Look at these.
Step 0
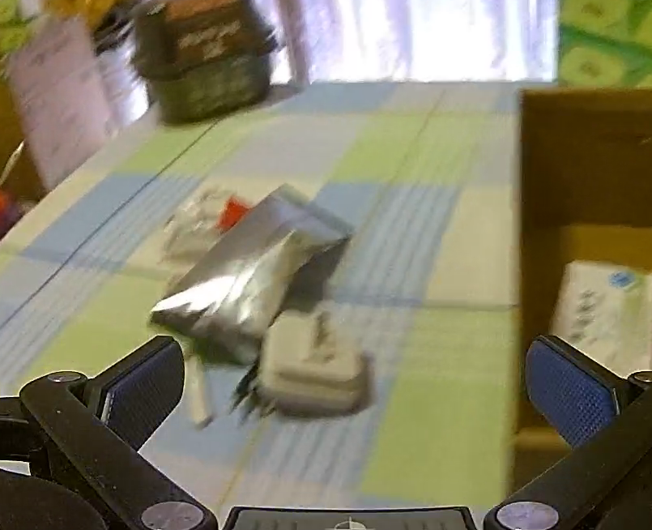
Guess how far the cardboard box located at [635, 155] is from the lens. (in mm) 439
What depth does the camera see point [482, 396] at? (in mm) 377
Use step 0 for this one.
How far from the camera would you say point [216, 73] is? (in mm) 771
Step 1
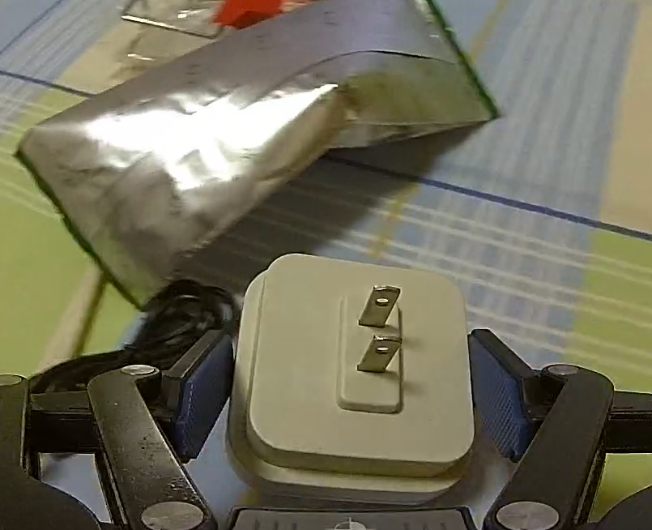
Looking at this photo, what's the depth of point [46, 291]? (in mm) 225
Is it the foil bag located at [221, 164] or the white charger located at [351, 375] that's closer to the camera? white charger
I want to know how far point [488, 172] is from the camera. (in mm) 235
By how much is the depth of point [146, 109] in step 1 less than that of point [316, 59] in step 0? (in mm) 1499
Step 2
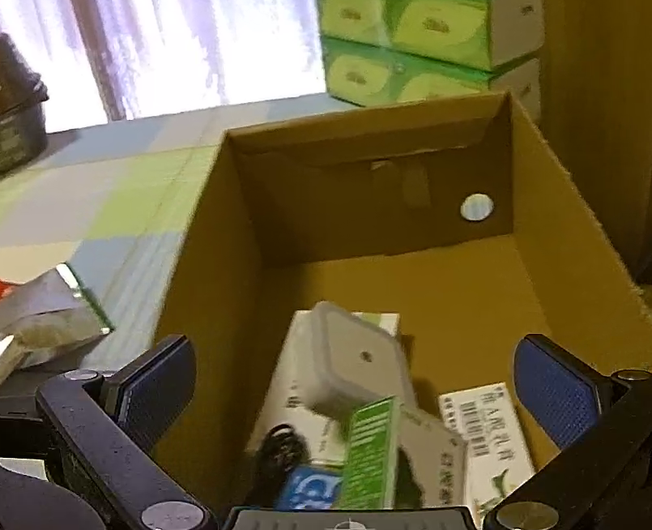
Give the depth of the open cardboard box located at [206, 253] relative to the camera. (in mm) 354
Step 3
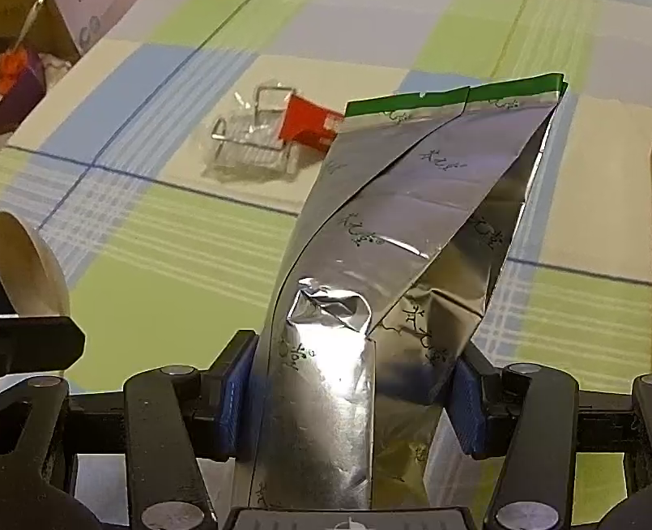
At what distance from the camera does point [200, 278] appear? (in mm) 393
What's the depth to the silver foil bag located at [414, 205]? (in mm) 117
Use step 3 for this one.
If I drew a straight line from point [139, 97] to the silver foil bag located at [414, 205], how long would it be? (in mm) 479
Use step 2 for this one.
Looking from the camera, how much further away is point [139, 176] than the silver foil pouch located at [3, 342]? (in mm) 267
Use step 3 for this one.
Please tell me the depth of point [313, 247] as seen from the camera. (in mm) 118
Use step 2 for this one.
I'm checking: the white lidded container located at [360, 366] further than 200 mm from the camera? Yes
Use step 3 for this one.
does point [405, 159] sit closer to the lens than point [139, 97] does Yes
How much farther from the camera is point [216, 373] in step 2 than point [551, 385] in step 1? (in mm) 241
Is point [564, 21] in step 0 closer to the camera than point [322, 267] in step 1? No
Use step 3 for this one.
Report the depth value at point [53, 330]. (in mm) 182
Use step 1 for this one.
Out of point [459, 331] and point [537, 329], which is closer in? point [459, 331]
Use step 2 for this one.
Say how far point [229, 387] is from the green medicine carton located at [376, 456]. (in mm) 120
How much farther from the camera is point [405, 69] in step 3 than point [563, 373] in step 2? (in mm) 379
